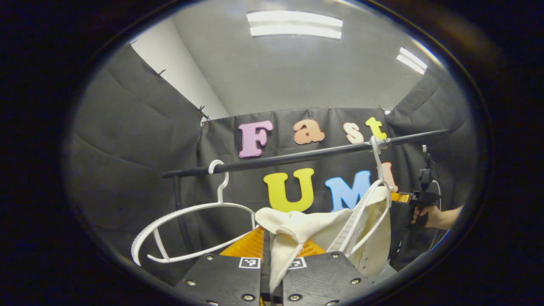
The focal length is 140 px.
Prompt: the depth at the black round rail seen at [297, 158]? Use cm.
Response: 22.6 centimetres

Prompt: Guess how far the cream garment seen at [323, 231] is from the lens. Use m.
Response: 0.126 metres

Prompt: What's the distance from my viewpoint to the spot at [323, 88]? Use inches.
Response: 77.4 inches

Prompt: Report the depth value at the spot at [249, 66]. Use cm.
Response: 168.9 centimetres

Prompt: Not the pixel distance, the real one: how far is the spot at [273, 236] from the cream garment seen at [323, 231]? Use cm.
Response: 6.4 centimetres

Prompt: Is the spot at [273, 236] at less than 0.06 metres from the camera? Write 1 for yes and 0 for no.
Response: 0

